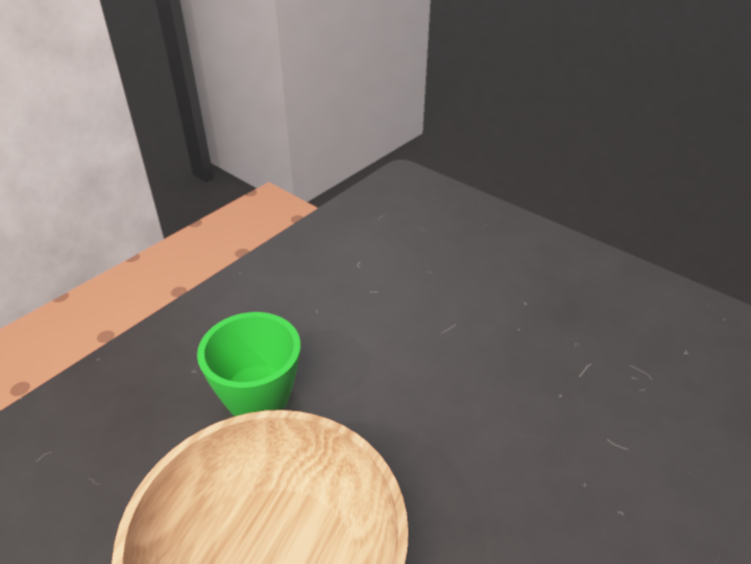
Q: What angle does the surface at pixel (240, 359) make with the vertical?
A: ~14 deg
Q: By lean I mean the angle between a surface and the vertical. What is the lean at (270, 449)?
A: ~31 deg
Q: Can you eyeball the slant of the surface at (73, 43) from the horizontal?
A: ~90 deg
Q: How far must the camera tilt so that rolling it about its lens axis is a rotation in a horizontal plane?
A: ~49 deg
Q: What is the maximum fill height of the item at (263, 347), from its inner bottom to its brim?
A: ~3.6 cm
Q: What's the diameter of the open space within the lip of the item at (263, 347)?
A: ~5.0 cm
